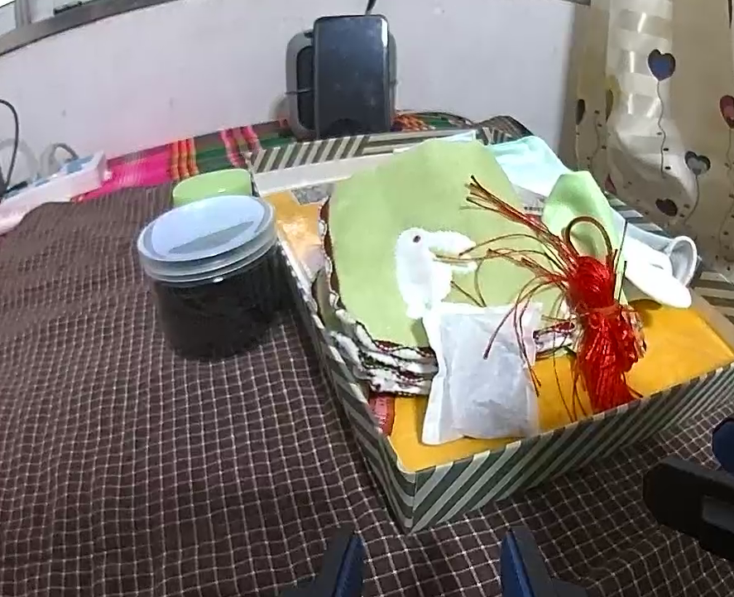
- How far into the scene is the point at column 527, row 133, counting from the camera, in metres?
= 0.523
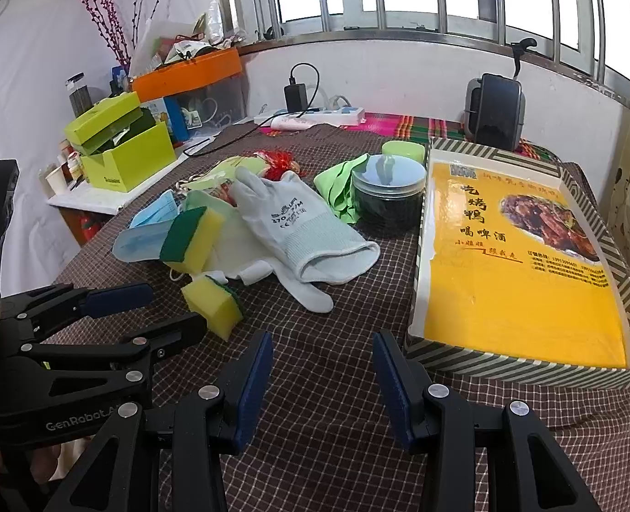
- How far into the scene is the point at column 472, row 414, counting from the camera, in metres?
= 0.061
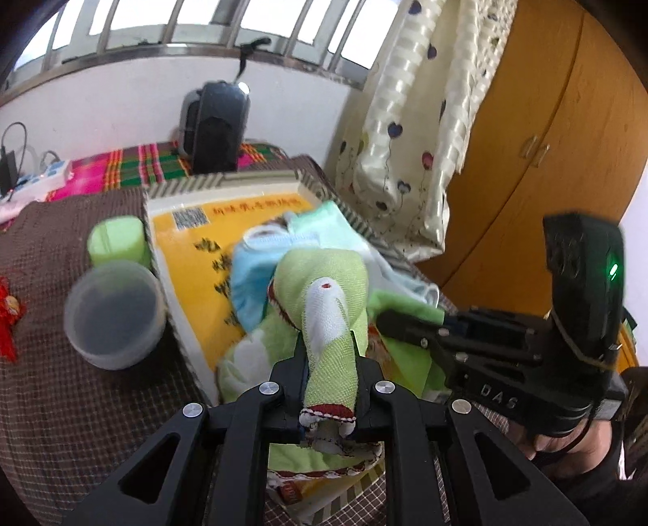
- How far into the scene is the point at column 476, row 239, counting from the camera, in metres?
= 0.819
